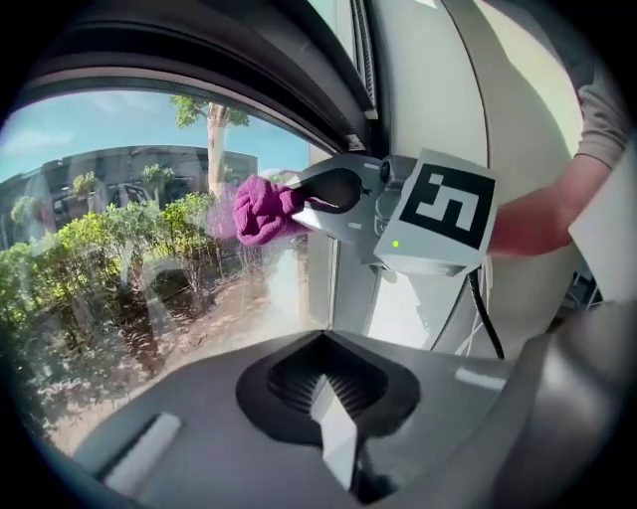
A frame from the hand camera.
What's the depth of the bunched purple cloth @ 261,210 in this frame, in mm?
That's 138 mm.
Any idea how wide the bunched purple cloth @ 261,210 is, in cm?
The bunched purple cloth @ 261,210: about 7.1 cm.
